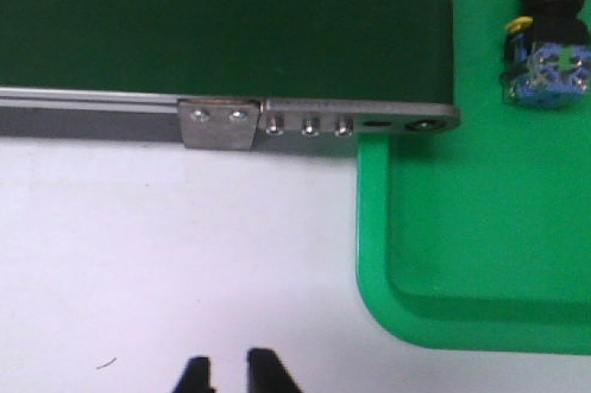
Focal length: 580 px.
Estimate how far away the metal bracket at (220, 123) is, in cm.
24.9
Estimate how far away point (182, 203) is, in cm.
29.3
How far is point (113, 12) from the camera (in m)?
0.232
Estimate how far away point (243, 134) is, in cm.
26.6
